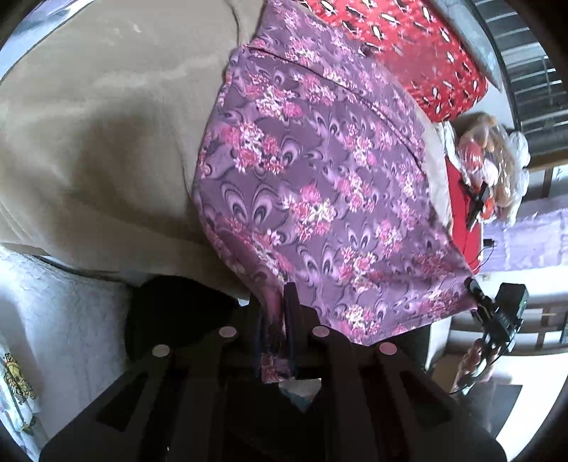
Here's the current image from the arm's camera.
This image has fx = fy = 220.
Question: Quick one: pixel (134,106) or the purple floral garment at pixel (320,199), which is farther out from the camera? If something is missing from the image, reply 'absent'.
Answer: purple floral garment at pixel (320,199)

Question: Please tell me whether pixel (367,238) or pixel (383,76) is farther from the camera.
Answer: pixel (383,76)

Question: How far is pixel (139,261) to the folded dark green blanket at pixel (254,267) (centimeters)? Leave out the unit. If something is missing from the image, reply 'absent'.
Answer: absent

